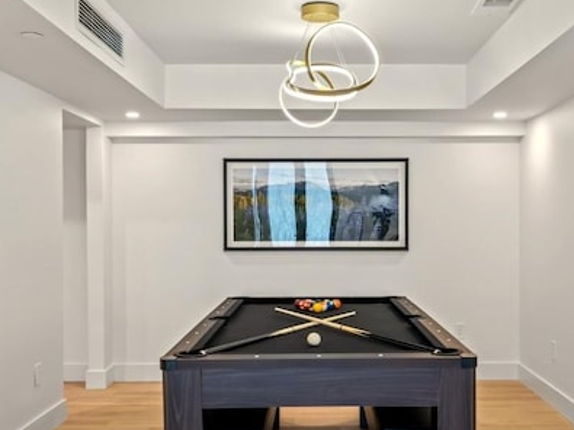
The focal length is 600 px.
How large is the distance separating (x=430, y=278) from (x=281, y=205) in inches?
56.9

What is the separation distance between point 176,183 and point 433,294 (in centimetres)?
242

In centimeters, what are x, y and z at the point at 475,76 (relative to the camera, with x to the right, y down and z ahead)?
(132, -96, 416)

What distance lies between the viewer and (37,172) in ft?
12.9

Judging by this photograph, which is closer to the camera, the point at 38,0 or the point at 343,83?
the point at 38,0

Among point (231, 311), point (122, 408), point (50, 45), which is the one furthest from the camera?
point (122, 408)

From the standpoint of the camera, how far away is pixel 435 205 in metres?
5.17

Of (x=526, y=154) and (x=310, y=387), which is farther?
(x=526, y=154)

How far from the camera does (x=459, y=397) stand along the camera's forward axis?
2.26 m

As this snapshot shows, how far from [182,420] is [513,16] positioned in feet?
9.02

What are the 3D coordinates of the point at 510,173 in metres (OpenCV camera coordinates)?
(1.96, -0.36, 5.18)

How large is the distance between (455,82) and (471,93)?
0.20 metres

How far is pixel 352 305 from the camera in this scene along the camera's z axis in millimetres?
3903

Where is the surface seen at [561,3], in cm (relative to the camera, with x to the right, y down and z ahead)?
(125, -96, 270)

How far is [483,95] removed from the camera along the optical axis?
4004 millimetres

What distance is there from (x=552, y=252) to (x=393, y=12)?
223 centimetres

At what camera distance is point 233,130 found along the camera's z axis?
5121 millimetres

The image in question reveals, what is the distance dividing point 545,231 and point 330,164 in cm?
182

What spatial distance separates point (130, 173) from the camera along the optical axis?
5270 mm

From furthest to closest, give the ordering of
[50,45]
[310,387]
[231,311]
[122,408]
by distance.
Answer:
[122,408] → [231,311] → [50,45] → [310,387]

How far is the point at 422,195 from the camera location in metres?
5.18

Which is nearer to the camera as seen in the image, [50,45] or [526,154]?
[50,45]

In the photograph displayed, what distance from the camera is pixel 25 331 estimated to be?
12.3ft
